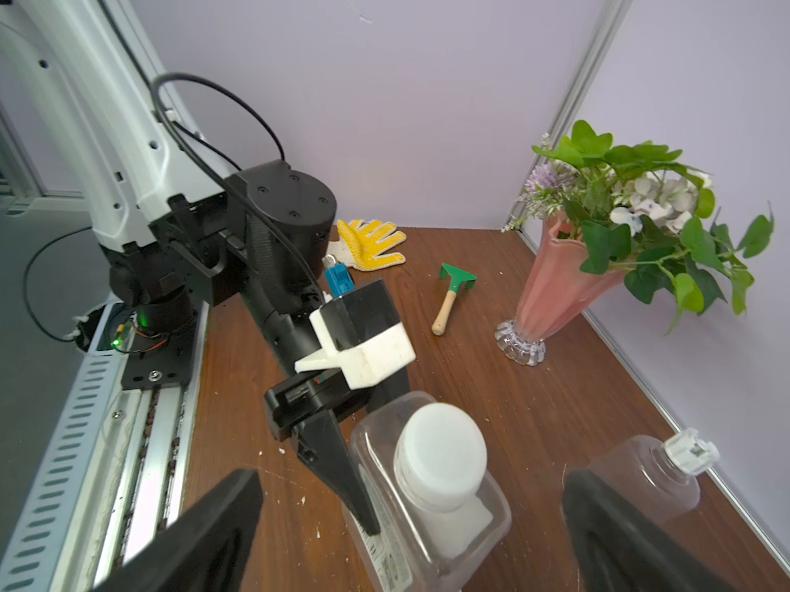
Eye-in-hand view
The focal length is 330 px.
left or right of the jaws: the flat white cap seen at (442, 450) Right.
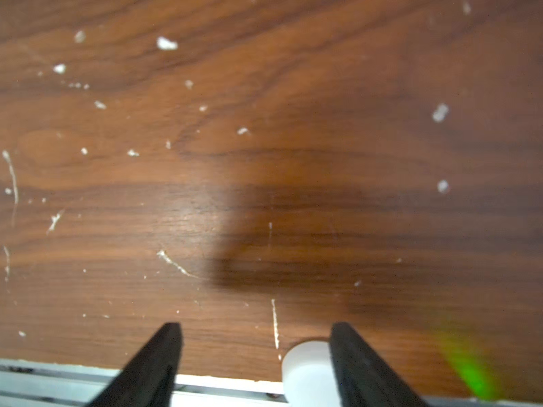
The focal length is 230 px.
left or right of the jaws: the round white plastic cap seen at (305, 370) Right.
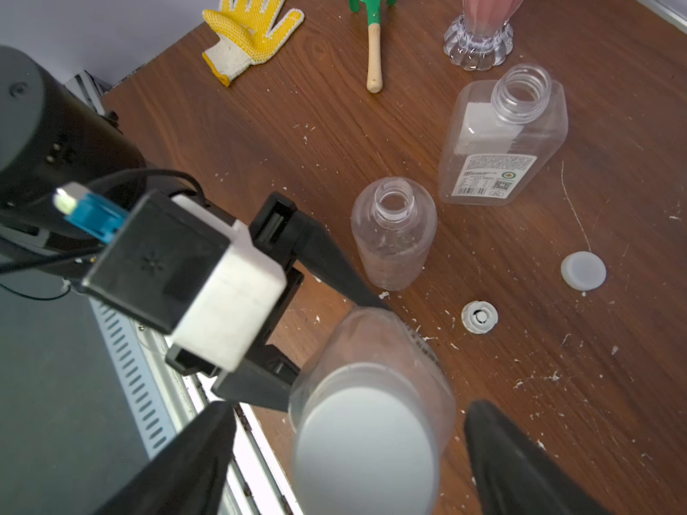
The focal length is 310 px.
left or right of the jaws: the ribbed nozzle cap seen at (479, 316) Right.
